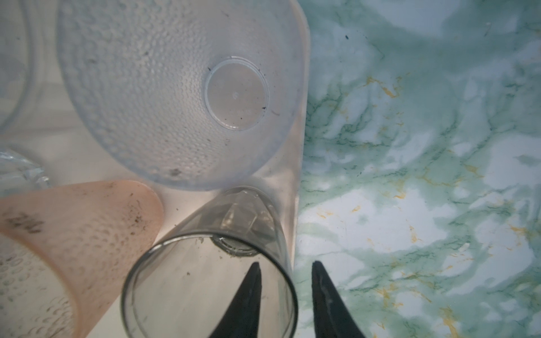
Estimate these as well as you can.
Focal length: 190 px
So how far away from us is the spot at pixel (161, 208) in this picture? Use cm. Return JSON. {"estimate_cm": 14.5}
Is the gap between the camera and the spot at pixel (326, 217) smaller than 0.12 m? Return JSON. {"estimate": false}
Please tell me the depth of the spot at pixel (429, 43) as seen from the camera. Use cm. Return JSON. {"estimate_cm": 13.7}
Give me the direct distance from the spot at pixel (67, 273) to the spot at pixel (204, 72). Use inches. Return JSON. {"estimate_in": 4.5}
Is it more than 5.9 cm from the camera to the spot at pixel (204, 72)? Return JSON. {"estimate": true}
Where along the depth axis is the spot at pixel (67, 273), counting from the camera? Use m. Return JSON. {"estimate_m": 0.072}
